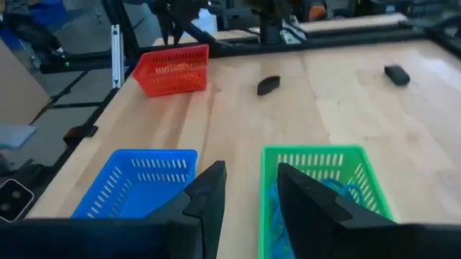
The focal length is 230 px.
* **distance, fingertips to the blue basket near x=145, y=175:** 24.5 centimeters.
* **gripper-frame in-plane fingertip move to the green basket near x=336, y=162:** 11.2 centimeters to the right; 7.5 centimeters down.
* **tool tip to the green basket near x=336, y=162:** 19.7 centimeters.
